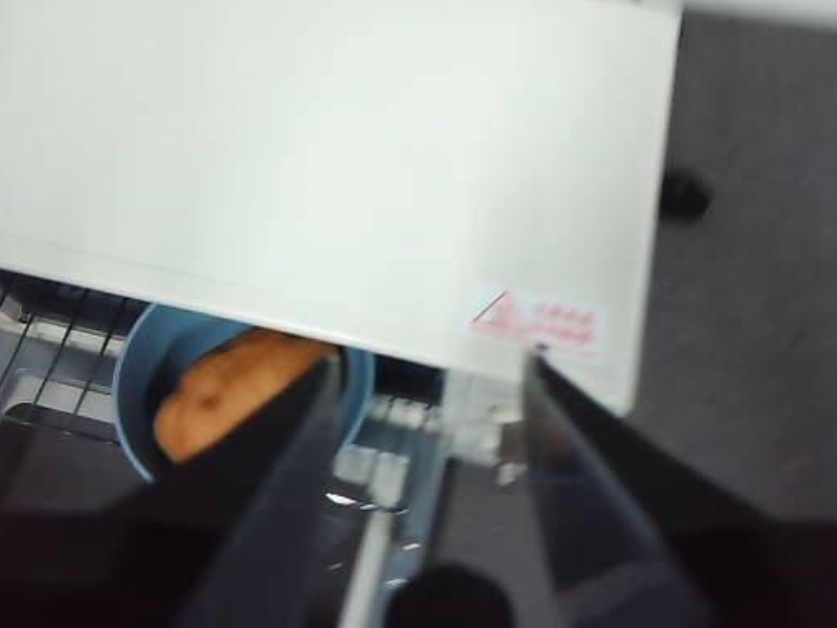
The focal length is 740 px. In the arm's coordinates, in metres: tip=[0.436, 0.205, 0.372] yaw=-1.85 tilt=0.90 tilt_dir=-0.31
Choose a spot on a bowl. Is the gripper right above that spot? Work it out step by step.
Bowl: pixel (168, 339)
Going straight down, the gripper lands at: (404, 574)
Error right in the image ≈ -0.131 m
Error up in the image ≈ 0.104 m
Image right, in the arm's axes = (cos(yaw), sin(yaw)) = (cos(-1.85), sin(-1.85)) = (-0.276, -0.961)
Image up, in the arm's axes = (-sin(yaw), cos(yaw)) = (0.961, -0.276)
Move = error right × image right + error up × image up = -0.131 × (-0.276, -0.961) + 0.104 × (0.961, -0.276) = (0.136, 0.097) m
Target = tip + move = (0.436, 0.205) + (0.136, 0.097) = (0.572, 0.302) m
Length of the move = √(0.136² + 0.097²) = 0.167 m
Lined up (within 0.02 m)? 0.167 ≥ 0.02, so no
